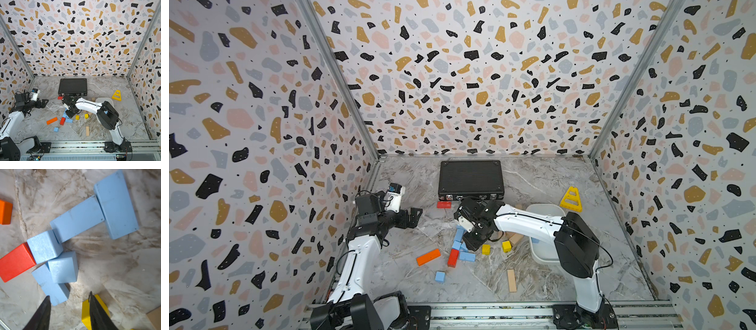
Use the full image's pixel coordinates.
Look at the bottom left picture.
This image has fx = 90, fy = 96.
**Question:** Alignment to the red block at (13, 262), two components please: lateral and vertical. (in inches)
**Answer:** The offset is 3 inches to the left and 1 inch up.

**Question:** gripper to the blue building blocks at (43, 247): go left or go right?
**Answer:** Left.

